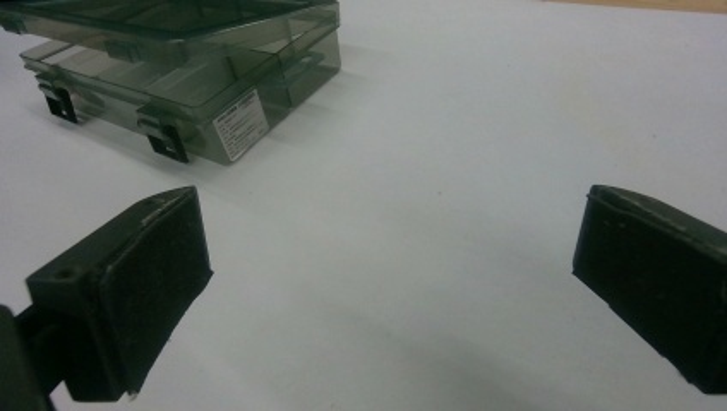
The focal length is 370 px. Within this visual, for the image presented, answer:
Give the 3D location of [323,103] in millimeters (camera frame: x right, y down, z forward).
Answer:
(-27, -69, 254)

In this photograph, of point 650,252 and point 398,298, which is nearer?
point 650,252

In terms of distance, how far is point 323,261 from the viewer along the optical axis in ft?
0.53

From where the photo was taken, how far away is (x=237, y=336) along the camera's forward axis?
143 mm

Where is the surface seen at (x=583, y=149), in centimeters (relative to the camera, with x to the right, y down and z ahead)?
(11.4, -2.9, 19.1)

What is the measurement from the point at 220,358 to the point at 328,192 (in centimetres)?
9.1

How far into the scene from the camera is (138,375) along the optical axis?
2.55 inches

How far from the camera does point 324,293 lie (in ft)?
0.50

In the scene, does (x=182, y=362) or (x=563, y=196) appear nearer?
(x=182, y=362)

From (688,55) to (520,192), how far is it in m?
0.18

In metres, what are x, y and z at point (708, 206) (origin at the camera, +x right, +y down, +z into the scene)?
(0.147, 0.000, 0.157)

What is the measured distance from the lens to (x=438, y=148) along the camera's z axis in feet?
0.68

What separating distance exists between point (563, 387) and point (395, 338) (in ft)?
0.18

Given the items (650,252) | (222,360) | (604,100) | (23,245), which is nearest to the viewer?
(650,252)

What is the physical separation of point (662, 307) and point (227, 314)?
14.0 centimetres

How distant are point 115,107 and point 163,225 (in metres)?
0.21

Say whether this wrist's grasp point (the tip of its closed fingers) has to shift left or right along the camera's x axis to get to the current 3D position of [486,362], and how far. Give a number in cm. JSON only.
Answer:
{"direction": "right", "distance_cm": 3.3}

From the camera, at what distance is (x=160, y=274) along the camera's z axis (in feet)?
0.24

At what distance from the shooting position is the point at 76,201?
0.694 feet

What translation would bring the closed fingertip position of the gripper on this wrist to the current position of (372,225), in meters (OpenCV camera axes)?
(-0.004, 0.003, 0.060)

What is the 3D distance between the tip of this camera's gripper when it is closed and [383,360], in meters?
0.05

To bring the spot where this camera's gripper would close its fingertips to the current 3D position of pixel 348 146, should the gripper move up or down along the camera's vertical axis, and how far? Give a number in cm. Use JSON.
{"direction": "up", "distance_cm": 4.1}

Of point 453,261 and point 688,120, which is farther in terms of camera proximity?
point 688,120

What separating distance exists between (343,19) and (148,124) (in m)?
0.22

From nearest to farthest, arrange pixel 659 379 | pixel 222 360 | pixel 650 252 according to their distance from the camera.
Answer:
pixel 650 252 → pixel 659 379 → pixel 222 360

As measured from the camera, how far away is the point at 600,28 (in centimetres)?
28.3

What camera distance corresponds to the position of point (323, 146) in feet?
0.73
